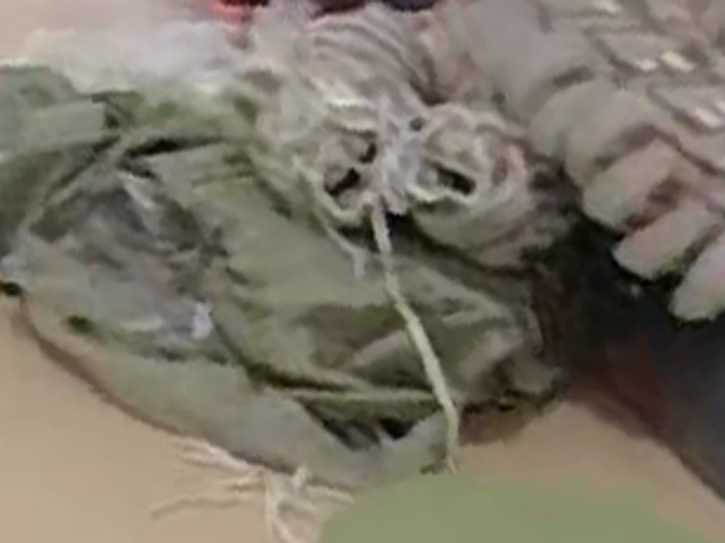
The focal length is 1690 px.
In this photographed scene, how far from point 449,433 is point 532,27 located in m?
0.401

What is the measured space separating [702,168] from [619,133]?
89mm

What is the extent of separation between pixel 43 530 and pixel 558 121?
0.635 meters

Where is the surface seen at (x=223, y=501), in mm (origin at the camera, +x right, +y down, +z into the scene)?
(-130, 215, 1575)

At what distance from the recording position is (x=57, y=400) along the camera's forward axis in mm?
1677

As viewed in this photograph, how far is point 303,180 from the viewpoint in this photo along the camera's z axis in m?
1.659

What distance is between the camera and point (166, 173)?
181.3cm

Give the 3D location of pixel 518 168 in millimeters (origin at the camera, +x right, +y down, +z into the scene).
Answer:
(156, -104, 1726)

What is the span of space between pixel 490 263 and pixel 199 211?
31.0cm

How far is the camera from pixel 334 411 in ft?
5.366

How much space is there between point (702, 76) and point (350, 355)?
0.438 metres

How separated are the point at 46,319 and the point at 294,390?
0.300 m

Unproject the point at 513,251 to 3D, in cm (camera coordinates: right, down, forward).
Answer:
(15.1, -2.0, 172.9)

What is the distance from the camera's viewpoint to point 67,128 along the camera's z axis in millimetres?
1946

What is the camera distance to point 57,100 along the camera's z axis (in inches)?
79.59

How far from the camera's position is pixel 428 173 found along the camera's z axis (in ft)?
5.724

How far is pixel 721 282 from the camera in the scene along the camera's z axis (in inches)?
64.69

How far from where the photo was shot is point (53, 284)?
1.785 metres
